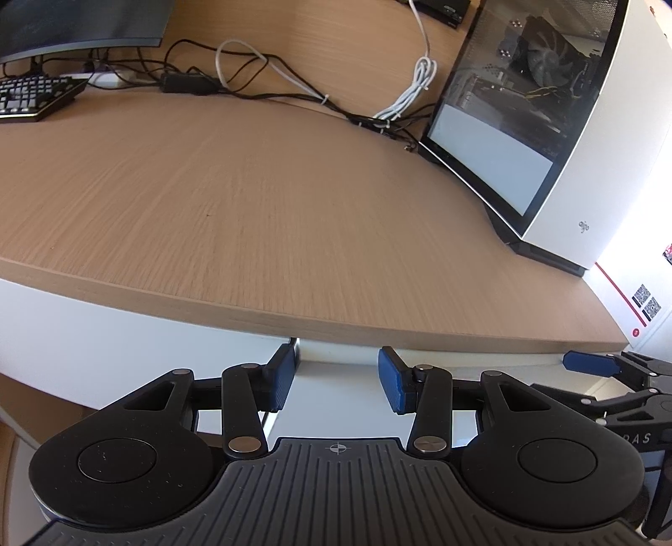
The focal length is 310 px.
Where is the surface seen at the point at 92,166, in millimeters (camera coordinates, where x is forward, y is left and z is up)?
(184, 203, 90)

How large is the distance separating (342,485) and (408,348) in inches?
5.23

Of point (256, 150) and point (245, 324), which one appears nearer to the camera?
point (245, 324)

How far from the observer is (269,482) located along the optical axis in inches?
1.90

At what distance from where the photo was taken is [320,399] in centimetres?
16.6

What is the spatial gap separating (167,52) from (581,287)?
0.851m

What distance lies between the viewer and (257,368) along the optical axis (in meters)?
0.098

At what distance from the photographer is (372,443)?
0.199 ft

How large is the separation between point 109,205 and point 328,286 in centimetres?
15.8

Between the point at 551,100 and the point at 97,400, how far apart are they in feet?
1.847

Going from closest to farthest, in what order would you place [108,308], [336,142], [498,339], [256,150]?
[108,308]
[498,339]
[256,150]
[336,142]

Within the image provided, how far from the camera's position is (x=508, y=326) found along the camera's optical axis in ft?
0.687

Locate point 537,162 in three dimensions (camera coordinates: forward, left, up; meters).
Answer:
(0.304, -0.242, 0.138)

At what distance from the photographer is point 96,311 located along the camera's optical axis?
0.426 ft

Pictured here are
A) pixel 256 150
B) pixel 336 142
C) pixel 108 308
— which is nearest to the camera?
pixel 108 308

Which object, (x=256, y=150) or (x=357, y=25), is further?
(x=357, y=25)

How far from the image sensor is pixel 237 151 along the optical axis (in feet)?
0.946

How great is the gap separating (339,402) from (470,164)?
16.40 inches

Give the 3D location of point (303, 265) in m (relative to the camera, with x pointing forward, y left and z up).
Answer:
(0.187, 0.021, 0.007)

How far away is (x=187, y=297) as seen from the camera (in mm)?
137

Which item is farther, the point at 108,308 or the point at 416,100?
the point at 416,100

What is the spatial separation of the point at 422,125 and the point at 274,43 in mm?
359

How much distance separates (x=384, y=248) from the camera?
0.234 m
